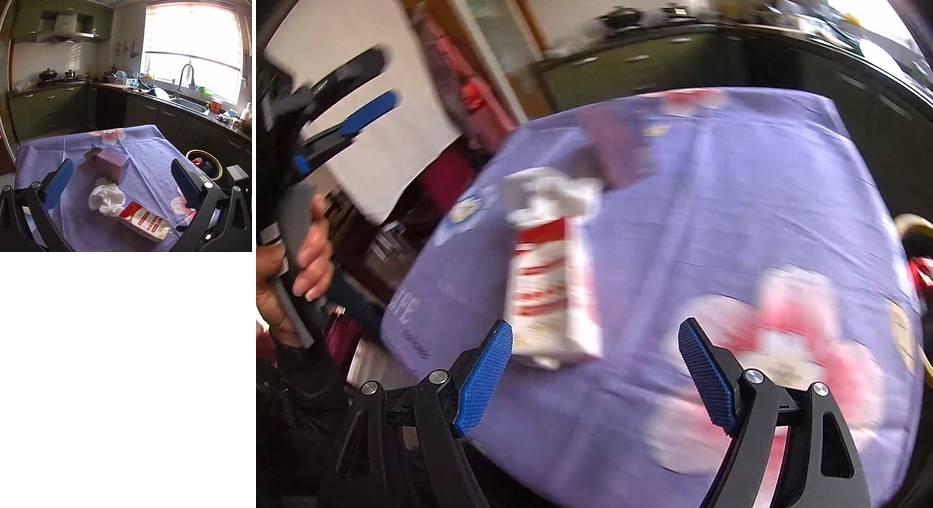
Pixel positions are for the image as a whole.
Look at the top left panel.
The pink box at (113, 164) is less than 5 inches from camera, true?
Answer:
No
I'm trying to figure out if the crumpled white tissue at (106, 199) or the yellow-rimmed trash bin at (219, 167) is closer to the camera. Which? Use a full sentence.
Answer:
Checking the crumpled white tissue at (106, 199) against the yellow-rimmed trash bin at (219, 167), the one with less depth is the crumpled white tissue.
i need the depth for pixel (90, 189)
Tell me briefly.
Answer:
The z-distance from the camera to pixel (90, 189) is 281 millimetres.
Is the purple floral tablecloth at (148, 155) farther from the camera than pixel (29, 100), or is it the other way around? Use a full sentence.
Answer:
As for the purple floral tablecloth at (148, 155) and pixel (29, 100), the farther away is pixel (29, 100).
